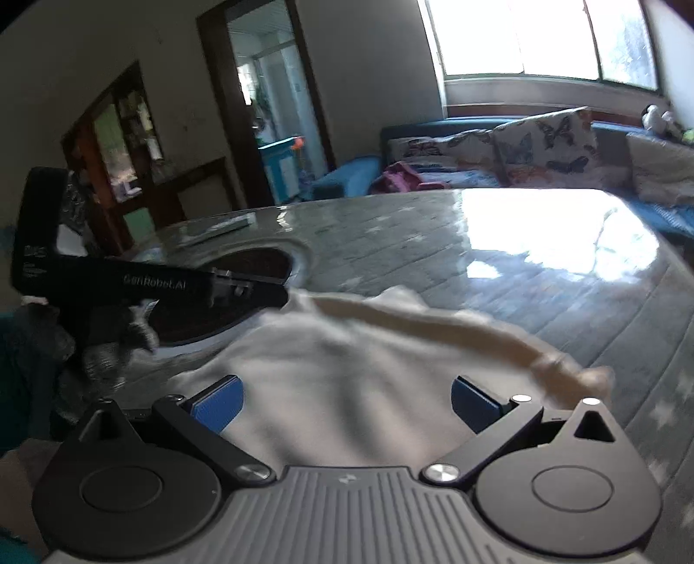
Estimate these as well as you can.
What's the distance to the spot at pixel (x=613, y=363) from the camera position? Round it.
about 17 cm
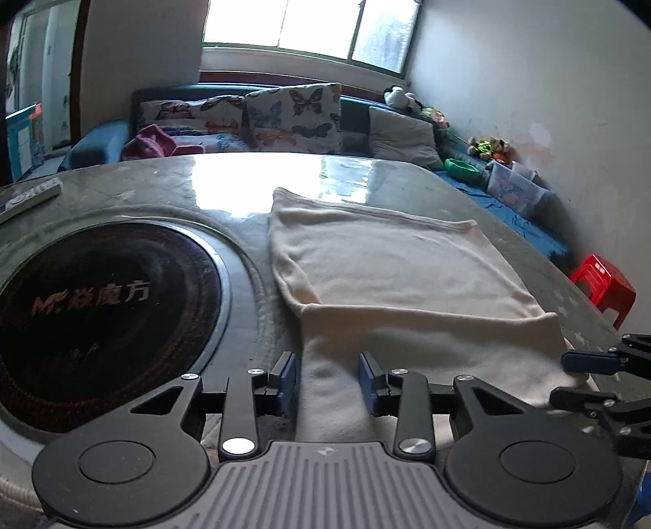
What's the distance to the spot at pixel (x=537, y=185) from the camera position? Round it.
about 148 cm
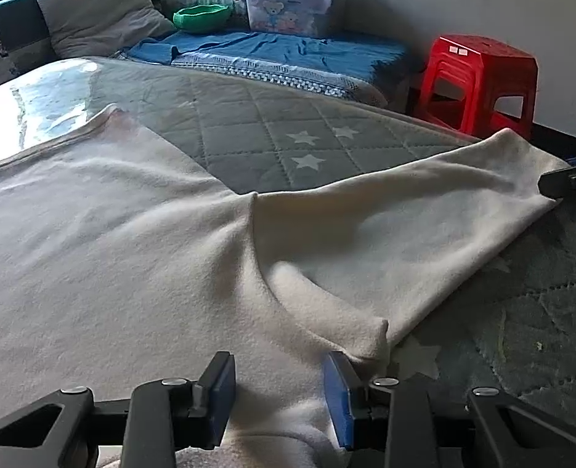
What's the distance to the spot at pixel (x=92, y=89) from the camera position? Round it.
about 45 cm
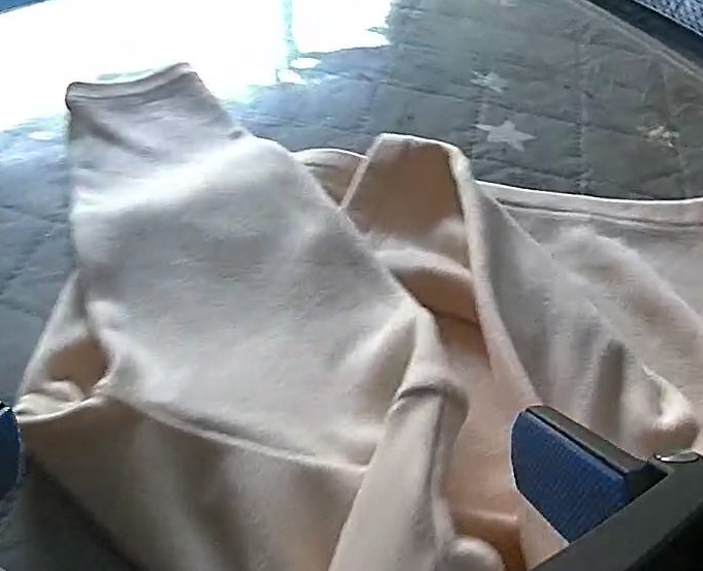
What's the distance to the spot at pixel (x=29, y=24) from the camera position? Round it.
about 46 cm
